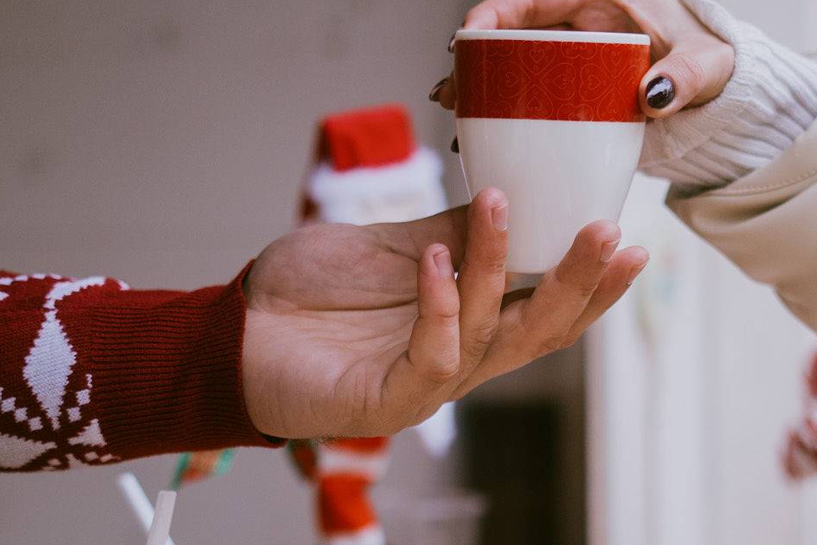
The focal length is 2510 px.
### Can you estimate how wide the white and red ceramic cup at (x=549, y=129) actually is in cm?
That'd be about 7.0cm.

